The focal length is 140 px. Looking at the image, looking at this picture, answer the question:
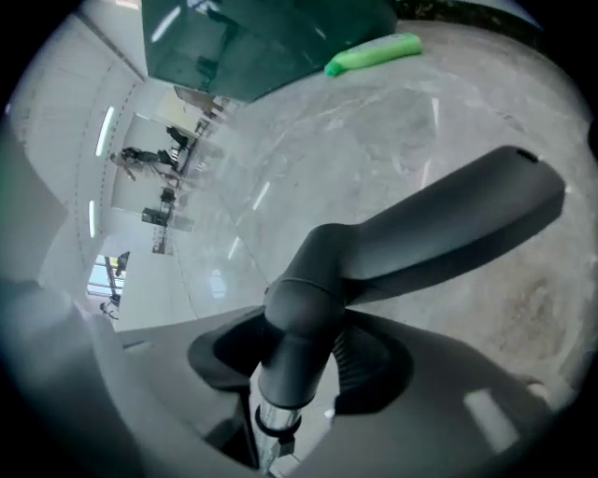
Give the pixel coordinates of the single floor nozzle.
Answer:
(439, 225)

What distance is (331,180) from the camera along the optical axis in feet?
1.386
